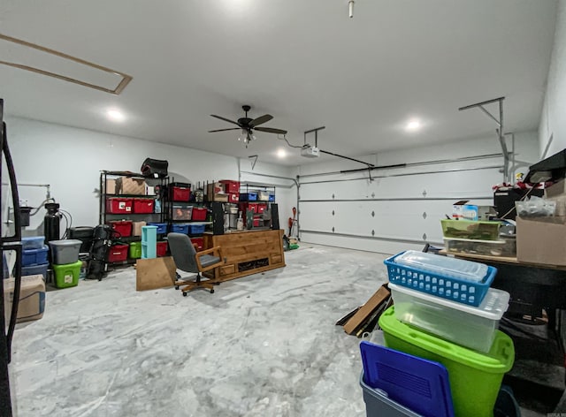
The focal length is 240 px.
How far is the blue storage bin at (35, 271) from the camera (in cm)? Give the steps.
Opposite edges: (21, 268), (47, 272)
Real span ≈ 35.8 cm
Span in pixels = sqrt((47 - 21)^2 + (272 - 268)^2) = 26 px
Depth = focal length * real span / span in pixels = 240 * 35.8 / 26 = 330.5 cm
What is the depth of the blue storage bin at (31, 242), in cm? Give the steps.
Opposite edges: (21, 243), (44, 242)
Real span ≈ 32.0 cm
Span in pixels = sqrt((44 - 21)^2 + (243 - 242)^2) = 23 px
Depth = focal length * real span / span in pixels = 240 * 32.0 / 23 = 333.9 cm
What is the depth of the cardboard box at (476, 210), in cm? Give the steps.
Opposite edges: (451, 209), (496, 212)
Real span ≈ 34.1 cm
Span in pixels = sqrt((496 - 451)^2 + (212 - 209)^2) = 45 px
Depth = focal length * real span / span in pixels = 240 * 34.1 / 45 = 181.9 cm
